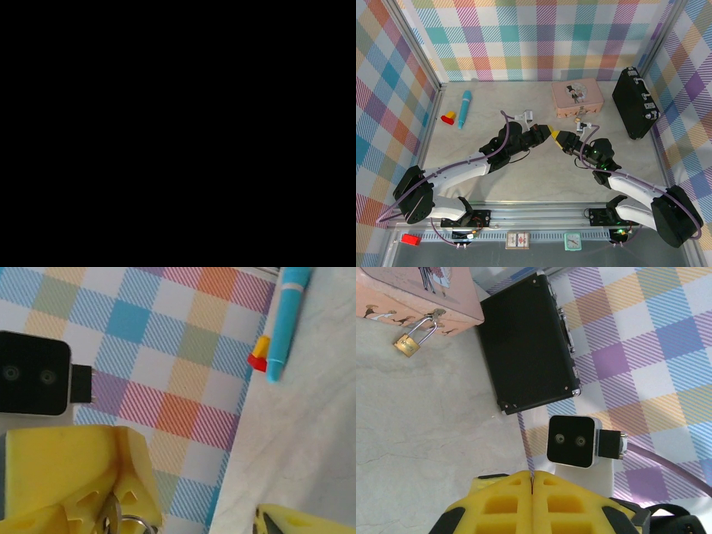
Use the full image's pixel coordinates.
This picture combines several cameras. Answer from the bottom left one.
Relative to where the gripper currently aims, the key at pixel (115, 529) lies 0.5in left and 0.1in down.
